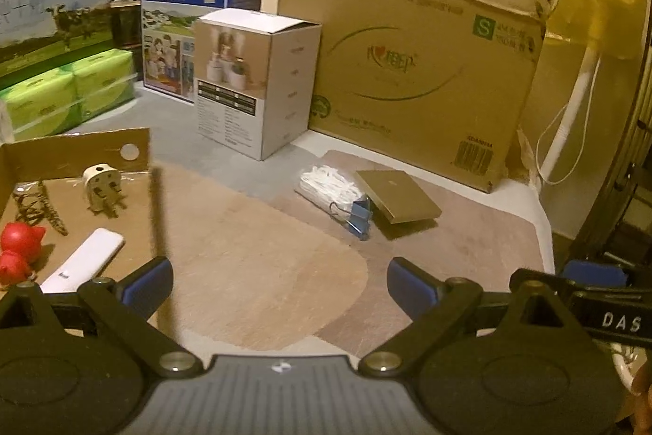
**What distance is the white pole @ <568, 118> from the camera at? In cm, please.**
Maybe 69.5 centimetres.

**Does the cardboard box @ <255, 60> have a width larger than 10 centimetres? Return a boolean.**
true

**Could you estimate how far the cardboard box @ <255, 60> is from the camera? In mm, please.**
It's 419 millimetres away.

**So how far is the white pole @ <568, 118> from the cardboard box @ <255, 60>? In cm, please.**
It comes to 83.9 centimetres.

